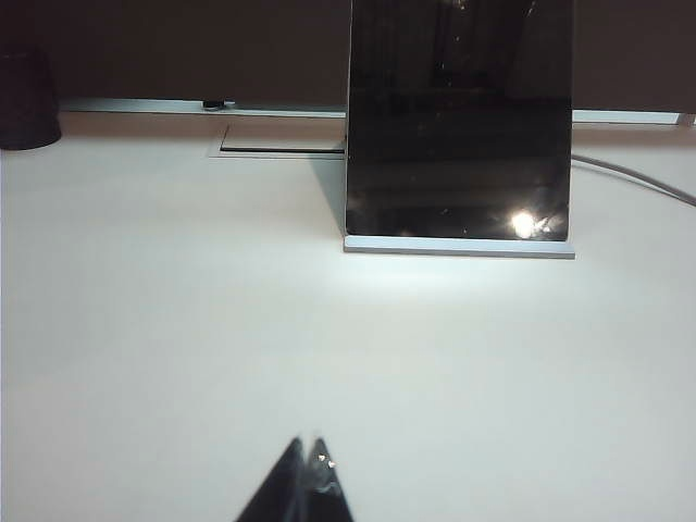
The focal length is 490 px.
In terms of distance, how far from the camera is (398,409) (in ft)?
0.921

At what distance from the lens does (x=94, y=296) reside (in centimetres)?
35.4

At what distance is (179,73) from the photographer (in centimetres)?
67.3

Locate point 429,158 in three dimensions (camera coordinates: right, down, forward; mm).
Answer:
(65, -93, 437)

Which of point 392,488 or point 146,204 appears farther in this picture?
point 146,204

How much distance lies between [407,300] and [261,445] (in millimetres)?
155

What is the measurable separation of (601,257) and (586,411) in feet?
0.615

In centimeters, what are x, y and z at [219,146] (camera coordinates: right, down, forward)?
(-16.8, -14.4, 60.7)

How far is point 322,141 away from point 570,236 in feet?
1.066

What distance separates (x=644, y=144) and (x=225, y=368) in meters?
0.622

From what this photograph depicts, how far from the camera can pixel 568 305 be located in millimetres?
371

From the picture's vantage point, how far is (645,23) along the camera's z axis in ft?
2.125

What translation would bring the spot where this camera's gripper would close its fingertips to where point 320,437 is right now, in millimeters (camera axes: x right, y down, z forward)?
(0, 8, 44)

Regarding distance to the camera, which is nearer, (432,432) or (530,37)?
(432,432)

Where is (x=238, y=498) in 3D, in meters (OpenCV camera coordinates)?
(-0.055, 0.111, 0.233)

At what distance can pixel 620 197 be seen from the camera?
52.9cm

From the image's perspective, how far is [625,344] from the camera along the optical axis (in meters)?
0.336

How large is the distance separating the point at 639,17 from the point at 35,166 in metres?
0.758

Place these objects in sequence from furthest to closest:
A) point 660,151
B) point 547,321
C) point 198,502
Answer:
point 660,151
point 547,321
point 198,502

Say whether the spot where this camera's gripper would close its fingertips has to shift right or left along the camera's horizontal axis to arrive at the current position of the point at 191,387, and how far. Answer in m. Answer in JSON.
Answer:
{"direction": "left", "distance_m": 0.077}

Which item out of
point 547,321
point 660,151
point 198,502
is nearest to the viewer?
point 198,502

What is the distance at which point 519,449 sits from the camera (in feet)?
0.859

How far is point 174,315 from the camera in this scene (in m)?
0.341

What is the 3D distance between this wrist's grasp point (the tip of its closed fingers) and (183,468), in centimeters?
7.4

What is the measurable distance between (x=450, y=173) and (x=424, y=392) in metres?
0.218

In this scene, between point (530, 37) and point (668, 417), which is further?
point (530, 37)
